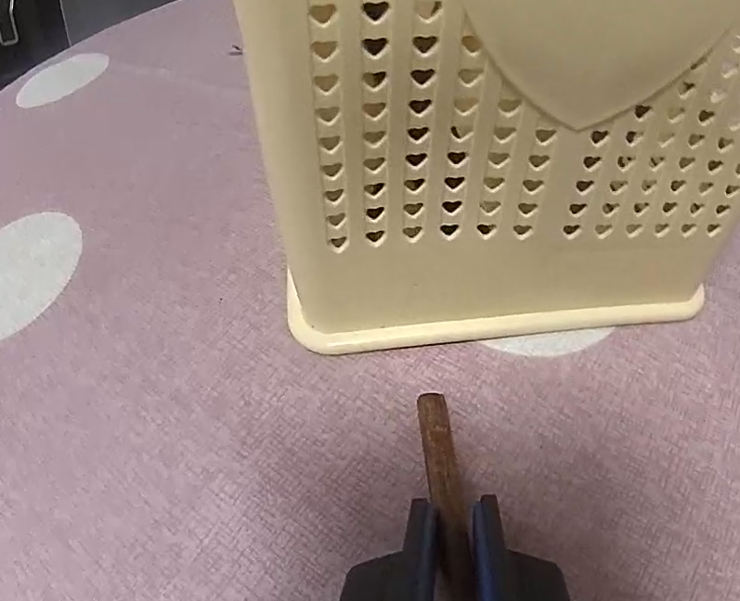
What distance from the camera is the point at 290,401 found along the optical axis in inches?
5.92

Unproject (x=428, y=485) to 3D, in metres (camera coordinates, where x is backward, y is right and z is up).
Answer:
(-0.131, 0.013, -0.044)

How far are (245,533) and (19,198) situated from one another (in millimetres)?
201

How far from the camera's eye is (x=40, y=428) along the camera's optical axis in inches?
5.82

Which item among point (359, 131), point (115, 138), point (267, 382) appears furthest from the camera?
point (115, 138)

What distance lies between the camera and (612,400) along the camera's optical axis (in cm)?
14.5

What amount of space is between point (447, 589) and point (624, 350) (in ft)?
0.290

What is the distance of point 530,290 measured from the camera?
15.2 cm

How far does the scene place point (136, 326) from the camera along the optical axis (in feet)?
0.563

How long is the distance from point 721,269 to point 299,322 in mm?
149

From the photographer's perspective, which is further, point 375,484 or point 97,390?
point 97,390

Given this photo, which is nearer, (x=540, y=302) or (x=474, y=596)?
(x=474, y=596)

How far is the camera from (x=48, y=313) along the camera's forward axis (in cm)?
17.8

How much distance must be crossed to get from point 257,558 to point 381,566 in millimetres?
41

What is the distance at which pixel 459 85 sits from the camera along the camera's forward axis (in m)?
0.102

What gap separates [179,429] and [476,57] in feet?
0.381

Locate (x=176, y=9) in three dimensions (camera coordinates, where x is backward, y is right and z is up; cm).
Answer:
(-38.4, -15.6, 22.7)

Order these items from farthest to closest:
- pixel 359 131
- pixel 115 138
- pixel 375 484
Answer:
1. pixel 115 138
2. pixel 375 484
3. pixel 359 131

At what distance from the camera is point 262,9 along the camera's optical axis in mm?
89

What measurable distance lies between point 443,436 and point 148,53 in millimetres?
318

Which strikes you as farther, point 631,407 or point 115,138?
point 115,138

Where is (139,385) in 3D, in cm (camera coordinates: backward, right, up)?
(-15.6, -6.8, -2.3)

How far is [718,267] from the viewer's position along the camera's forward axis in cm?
18.0
